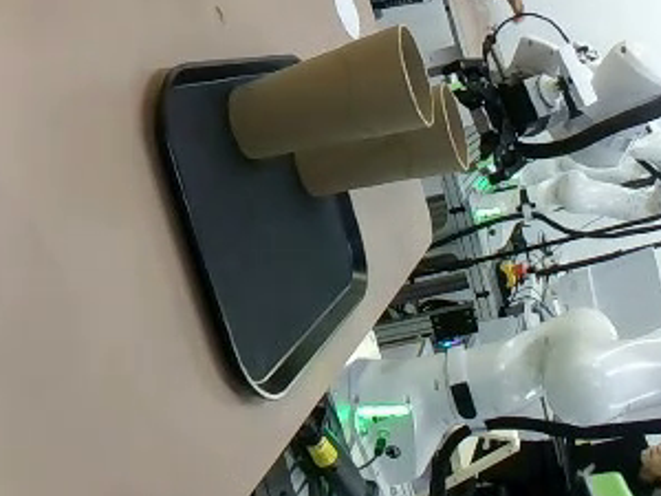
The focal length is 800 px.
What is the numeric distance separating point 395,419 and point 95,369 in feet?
2.307

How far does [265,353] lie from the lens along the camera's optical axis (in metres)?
0.654

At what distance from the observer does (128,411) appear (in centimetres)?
44.9

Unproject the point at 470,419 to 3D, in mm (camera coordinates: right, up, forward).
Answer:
(190, -236, 1067)

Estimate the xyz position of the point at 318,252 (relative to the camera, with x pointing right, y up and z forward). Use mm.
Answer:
(-13, -5, 835)

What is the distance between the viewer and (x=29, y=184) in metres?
0.404

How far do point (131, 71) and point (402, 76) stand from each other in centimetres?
19.5

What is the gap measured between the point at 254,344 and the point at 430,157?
228 mm

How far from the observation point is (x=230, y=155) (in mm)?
651

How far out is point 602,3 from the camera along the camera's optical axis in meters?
3.150

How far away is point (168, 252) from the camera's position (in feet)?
1.747

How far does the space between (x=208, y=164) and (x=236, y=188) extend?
0.159 feet

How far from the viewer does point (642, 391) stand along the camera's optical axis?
0.981 meters

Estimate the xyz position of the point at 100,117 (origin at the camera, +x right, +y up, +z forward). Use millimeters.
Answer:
(-145, 81, 484)

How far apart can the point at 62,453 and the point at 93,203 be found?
0.150 meters

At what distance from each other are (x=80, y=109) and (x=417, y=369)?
73.3 centimetres

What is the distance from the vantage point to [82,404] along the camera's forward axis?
410mm

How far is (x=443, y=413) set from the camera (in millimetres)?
1074
